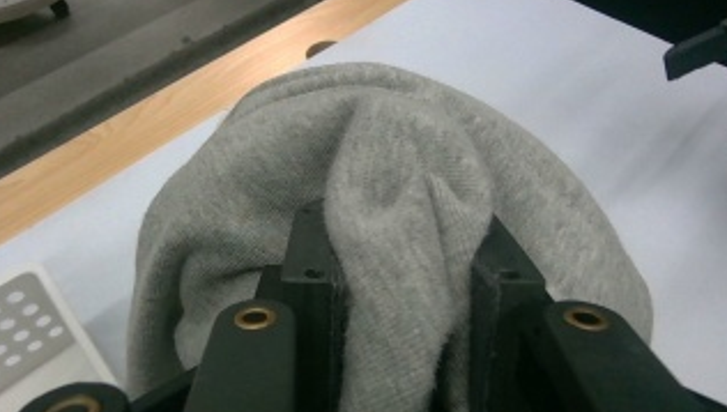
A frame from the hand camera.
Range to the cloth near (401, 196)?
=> 9.3 centimetres
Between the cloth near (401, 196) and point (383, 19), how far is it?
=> 52.5 centimetres
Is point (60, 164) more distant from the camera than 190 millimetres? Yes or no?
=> Yes
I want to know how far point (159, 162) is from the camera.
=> 45.1 centimetres
